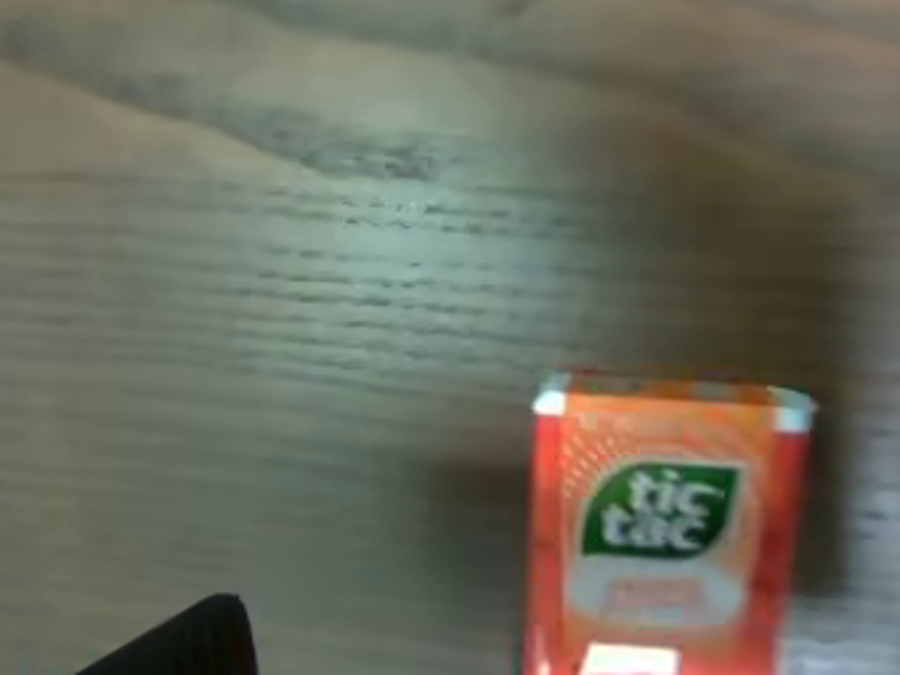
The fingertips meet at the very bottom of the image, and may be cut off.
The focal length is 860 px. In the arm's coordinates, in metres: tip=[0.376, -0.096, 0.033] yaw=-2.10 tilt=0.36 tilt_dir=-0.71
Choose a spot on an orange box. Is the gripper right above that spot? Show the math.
Orange box: pixel (665, 591)
Where the gripper would land: (579, 571)
Offset right in the image ≈ 0.012 m
Offset up in the image ≈ -0.003 m
Image right, in the arm's axes = (cos(yaw), sin(yaw)) = (cos(-2.10), sin(-2.10)) = (-0.505, -0.863)
Image up, in the arm's axes = (-sin(yaw), cos(yaw)) = (0.863, -0.505)
Move = offset right · image right + offset up · image up = 0.012 · (-0.505, -0.863) + (-0.003) · (0.863, -0.505) = (-0.009, -0.009) m
New position = tip + move = (0.376, -0.096) + (-0.009, -0.009) = (0.367, -0.105) m
Distance to move = √((-0.009)² + (-0.009)²) = 0.013 m
Lined up (within 0.02 m)? 0.013 < 0.02, so yes
